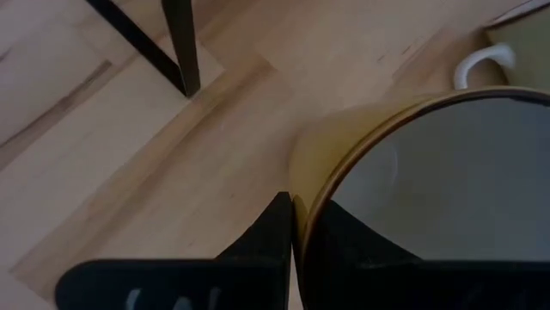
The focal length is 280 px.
<question>In this picture, how far from the camera is pixel (x=521, y=28)?</question>
<answer>About 18.7 centimeters.</answer>
<question>quick q: pixel (x=491, y=201) farther from cam than pixel (x=160, y=207)? Return a boolean.</question>
<answer>false</answer>
<question>Does the camera see pixel (x=513, y=247) at a greater distance than pixel (x=143, y=170)? Return a boolean.</question>
<answer>false</answer>
<question>Tell me the distance between the camera and pixel (x=36, y=287).</question>
<answer>Depth: 16.2 centimeters.</answer>
<question>Pixel (x=74, y=250) is how far from the camera?</question>
<answer>16.7 centimeters or so.</answer>
<question>Give me the direct distance from pixel (x=36, y=287) to pixel (x=521, y=28).</question>
<answer>That's roughly 34.9 centimeters.</answer>
